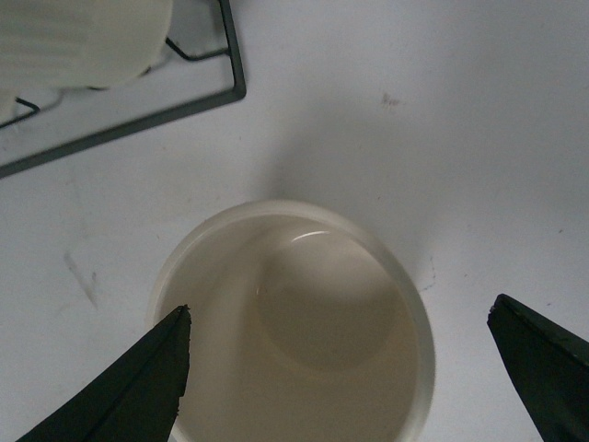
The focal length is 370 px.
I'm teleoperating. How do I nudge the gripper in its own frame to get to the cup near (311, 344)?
Right: 0.1 cm; down: 8.4 cm; forward: 6.2 cm
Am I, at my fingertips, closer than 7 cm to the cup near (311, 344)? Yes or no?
No
